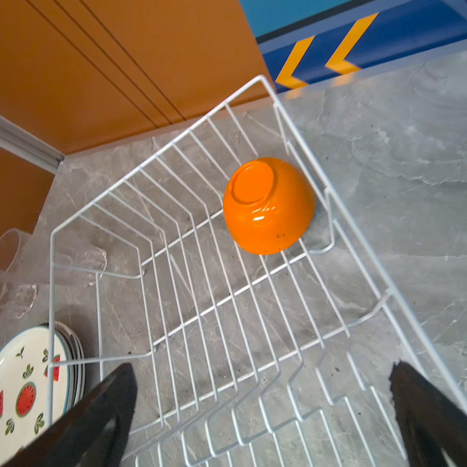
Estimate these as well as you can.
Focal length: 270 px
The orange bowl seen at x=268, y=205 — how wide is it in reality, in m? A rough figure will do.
0.10 m
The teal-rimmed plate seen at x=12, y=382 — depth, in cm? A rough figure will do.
40 cm
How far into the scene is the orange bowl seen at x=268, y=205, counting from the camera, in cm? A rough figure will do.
28 cm
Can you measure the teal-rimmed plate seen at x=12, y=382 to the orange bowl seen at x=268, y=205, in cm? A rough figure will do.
47 cm
